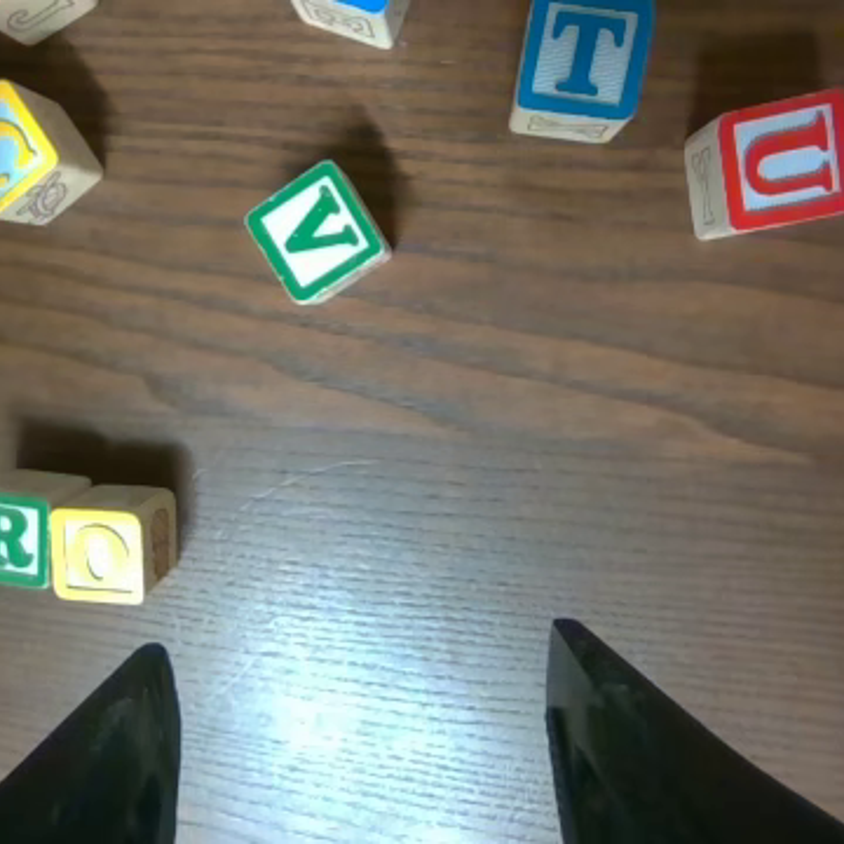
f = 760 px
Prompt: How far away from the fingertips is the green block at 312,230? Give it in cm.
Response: 14.5cm

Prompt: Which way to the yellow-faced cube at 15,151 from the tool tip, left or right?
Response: Left

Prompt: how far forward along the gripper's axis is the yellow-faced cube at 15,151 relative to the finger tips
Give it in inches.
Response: 6.3in

